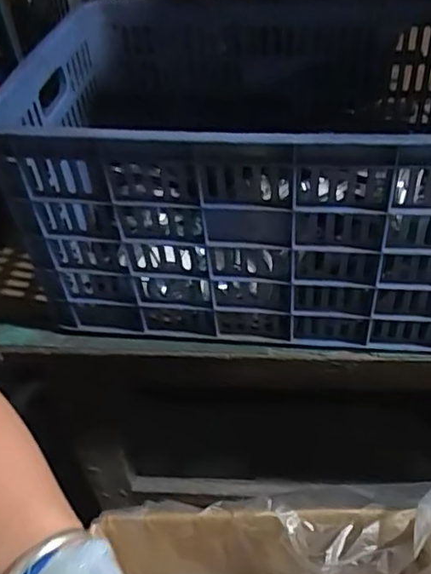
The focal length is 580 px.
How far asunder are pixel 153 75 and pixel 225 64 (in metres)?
0.125

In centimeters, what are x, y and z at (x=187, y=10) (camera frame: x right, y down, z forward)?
(-4.3, -45.1, 98.8)

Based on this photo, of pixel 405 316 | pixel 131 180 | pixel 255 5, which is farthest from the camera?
pixel 255 5

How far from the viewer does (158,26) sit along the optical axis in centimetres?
97.8

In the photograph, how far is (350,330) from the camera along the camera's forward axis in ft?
2.454

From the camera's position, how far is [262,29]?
89.9 centimetres

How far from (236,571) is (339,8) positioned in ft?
2.365

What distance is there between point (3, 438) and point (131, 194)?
0.362 metres

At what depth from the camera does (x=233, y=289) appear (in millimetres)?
783

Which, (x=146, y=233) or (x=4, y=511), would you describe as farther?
(x=146, y=233)

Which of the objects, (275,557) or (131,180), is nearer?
(275,557)

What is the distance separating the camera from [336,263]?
2.461 ft

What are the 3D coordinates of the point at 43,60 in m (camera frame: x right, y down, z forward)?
(-0.218, -0.288, 0.776)

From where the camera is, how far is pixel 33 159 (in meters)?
0.651

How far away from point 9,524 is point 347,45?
798mm

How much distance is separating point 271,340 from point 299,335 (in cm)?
3.9

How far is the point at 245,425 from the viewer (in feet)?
5.339

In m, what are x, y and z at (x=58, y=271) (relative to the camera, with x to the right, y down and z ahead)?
(-0.199, -0.018, 0.751)

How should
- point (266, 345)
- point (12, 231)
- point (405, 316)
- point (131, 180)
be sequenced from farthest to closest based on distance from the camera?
point (12, 231)
point (266, 345)
point (405, 316)
point (131, 180)

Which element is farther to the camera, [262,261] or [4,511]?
[262,261]

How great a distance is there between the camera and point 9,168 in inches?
26.37

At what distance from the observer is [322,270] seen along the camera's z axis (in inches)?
30.29

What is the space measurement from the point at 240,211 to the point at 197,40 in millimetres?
500
